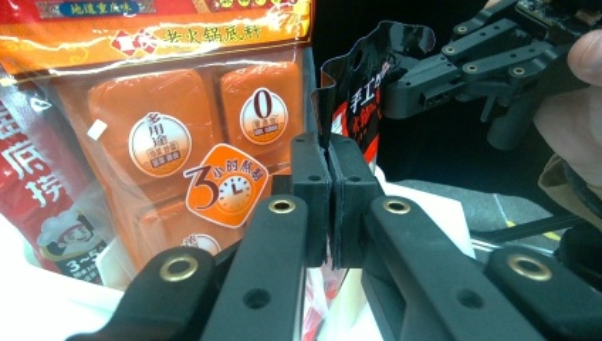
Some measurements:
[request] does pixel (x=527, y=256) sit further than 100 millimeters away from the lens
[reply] Nope
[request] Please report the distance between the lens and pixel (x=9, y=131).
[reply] Looks like 15.1 centimeters.
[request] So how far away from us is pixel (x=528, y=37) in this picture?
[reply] About 18.5 centimeters.
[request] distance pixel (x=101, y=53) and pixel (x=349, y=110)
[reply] Around 12.3 centimeters, point to point.
